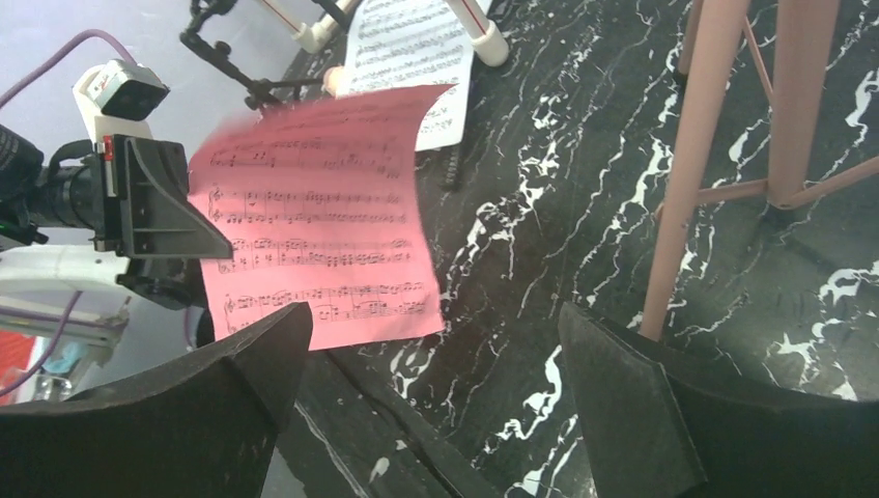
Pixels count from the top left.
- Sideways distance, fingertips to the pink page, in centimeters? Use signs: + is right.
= -10.6
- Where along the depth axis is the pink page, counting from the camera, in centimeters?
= 39.7
